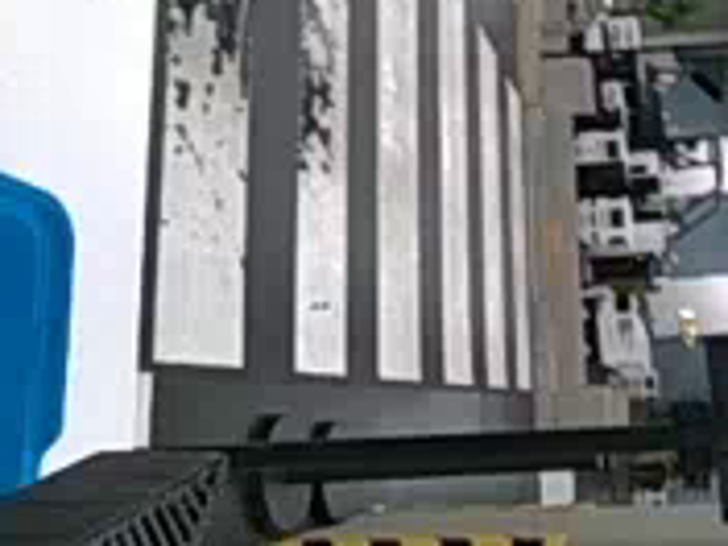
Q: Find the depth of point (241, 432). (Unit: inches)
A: 95.2 in
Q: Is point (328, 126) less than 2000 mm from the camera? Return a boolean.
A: false
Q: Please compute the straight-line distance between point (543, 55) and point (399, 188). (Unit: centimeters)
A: 378.1 cm
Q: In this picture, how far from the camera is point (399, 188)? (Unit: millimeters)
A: 3738 mm
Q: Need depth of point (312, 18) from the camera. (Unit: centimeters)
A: 297.0 cm
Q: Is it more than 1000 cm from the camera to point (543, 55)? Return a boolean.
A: false
